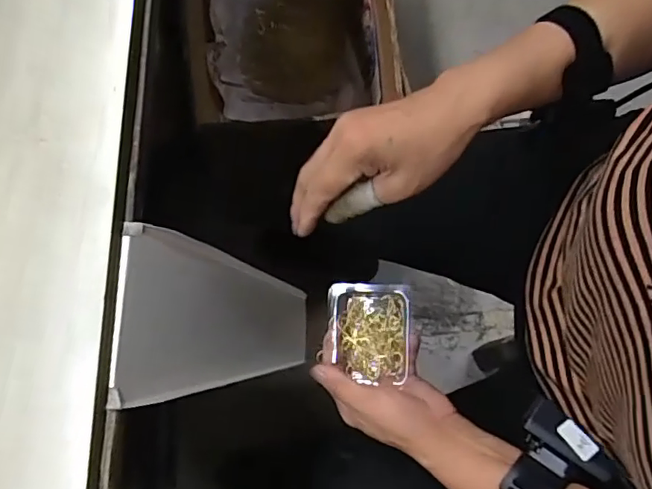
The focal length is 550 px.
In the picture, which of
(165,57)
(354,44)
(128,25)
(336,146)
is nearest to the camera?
(336,146)

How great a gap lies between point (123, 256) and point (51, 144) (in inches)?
3.60

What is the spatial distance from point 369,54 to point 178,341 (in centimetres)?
78.8

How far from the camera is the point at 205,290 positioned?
395 mm

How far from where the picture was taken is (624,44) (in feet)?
1.225

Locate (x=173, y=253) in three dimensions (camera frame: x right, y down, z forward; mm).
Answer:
(-106, 6, 379)

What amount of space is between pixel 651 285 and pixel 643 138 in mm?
89

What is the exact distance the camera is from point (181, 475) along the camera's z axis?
0.908 meters

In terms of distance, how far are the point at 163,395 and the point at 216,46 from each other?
2.524 ft

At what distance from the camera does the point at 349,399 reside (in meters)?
0.447

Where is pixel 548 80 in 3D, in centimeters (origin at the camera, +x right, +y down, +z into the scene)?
(15.0, -11.1, 36.9)

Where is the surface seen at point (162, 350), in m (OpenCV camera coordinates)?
(-0.109, 0.071, 0.364)

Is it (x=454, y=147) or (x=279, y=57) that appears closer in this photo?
(x=454, y=147)

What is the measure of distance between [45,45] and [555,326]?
0.440 metres

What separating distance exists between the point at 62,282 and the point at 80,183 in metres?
0.068

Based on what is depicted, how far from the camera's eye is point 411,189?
0.357 metres

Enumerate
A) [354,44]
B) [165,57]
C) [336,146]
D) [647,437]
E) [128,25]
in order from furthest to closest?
[354,44]
[165,57]
[128,25]
[336,146]
[647,437]

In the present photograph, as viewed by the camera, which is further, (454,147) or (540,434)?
(540,434)

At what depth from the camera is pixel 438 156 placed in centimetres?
35.1

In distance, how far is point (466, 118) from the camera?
0.350m

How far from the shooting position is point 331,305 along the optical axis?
484 mm

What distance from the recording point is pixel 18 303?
337 millimetres
